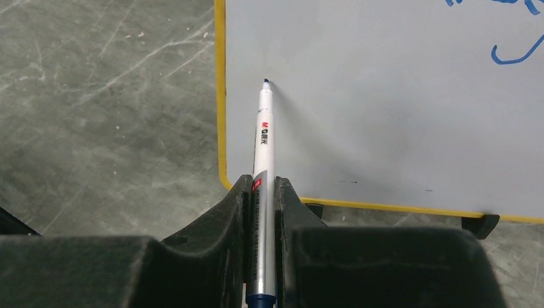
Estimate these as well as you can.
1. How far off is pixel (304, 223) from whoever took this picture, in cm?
9.1 centimetres
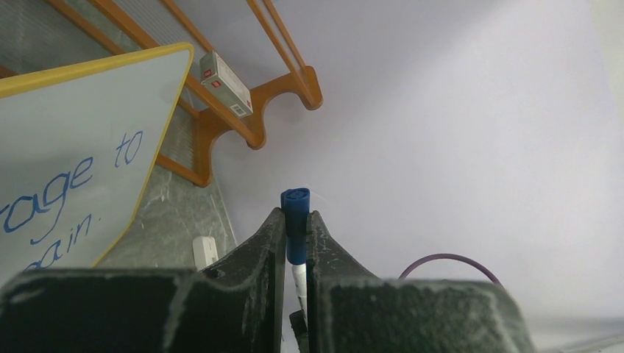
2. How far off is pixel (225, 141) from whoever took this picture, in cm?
80.7 centimetres
